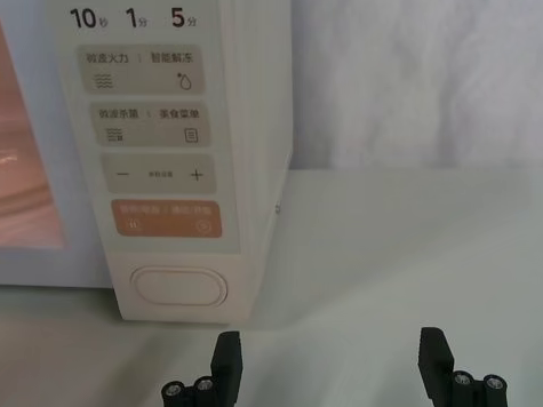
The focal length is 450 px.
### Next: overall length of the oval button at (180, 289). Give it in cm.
around 5.6 cm

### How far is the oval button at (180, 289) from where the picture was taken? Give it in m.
around 0.265 m

